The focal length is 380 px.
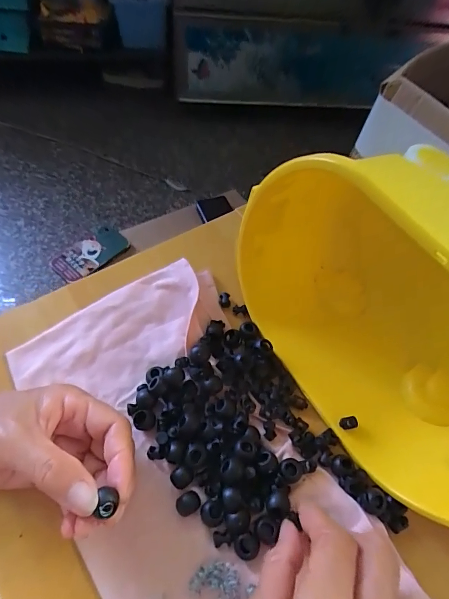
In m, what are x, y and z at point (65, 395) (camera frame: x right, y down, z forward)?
(-0.101, 0.061, 0.242)

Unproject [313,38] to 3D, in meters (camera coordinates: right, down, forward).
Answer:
(0.259, -0.756, 1.100)

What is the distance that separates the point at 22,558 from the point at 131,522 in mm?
68

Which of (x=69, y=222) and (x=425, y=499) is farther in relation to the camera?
(x=69, y=222)

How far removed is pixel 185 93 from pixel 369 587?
147.1cm

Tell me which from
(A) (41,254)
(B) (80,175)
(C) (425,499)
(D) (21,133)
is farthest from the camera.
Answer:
(D) (21,133)

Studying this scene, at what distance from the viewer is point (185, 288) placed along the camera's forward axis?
319 mm

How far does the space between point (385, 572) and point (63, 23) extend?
1.626 m

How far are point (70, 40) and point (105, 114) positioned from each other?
0.997ft

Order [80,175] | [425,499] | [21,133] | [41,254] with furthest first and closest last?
[21,133] > [80,175] > [41,254] > [425,499]

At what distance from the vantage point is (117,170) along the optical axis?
123.8 centimetres

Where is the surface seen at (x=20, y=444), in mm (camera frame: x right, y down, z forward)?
(-112, 80, 209)

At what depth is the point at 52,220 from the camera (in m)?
1.105

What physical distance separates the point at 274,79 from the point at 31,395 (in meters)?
1.326

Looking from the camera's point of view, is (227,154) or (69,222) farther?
(227,154)

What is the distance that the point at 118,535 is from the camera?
0.238 metres

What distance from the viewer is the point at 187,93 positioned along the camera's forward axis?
4.428 ft

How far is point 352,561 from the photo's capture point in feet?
0.616

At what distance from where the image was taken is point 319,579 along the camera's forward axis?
0.178m

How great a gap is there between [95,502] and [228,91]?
1.400m

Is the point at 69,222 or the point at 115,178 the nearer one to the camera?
the point at 69,222

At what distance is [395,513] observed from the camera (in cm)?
25.1

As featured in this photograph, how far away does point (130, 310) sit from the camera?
315 mm
